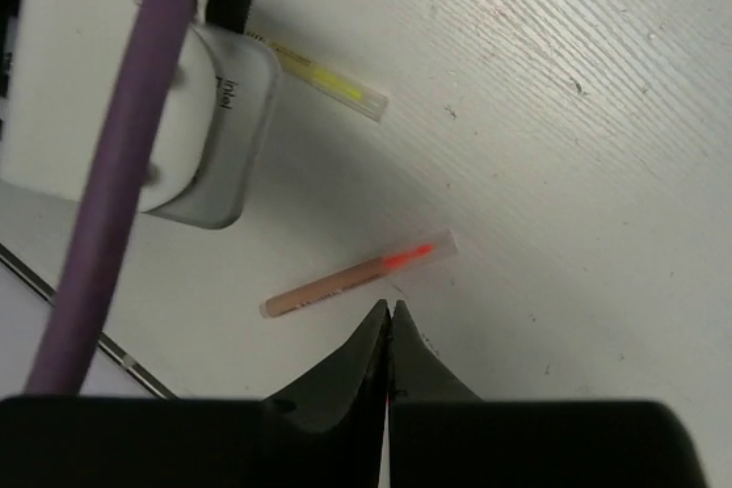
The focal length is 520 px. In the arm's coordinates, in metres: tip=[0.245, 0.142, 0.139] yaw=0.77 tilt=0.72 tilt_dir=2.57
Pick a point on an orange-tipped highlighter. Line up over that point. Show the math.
Orange-tipped highlighter: pixel (360, 276)
Where the gripper would land: (447, 240)
Error right in the image ~ -0.047 m
Error up in the image ~ -0.021 m
Image right, in the arm's axes = (cos(yaw), sin(yaw)) = (cos(0.77), sin(0.77)) = (0.718, 0.696)
Image up, in the arm's axes = (-sin(yaw), cos(yaw)) = (-0.696, 0.718)
Move = error right * image right + error up * image up = -0.047 * (0.718, 0.696) + (-0.021) * (-0.696, 0.718) = (-0.019, -0.048) m
New position = tip + move = (0.245, 0.142) + (-0.019, -0.048) = (0.226, 0.094) m
Distance to move = sqrt((-0.019)**2 + (-0.048)**2) = 0.052 m
Lined up to begin with (within 0.02 m)? 0.052 >= 0.02, so no
